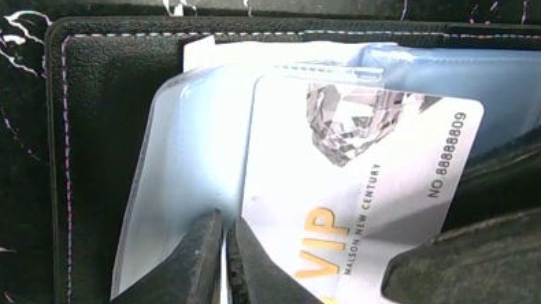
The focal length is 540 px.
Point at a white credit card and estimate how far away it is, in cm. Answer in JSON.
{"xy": [355, 167], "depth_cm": 13.9}
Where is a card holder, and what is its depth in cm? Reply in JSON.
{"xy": [108, 65], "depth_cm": 11.8}
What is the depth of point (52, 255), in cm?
14.0
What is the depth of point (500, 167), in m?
0.137
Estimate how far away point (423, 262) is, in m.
0.124
